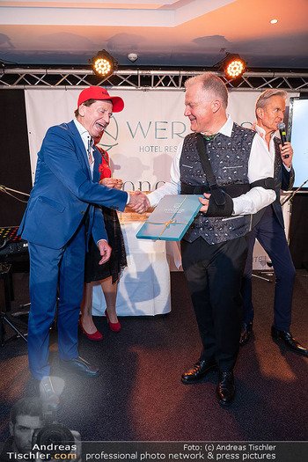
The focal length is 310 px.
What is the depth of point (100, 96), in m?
1.578
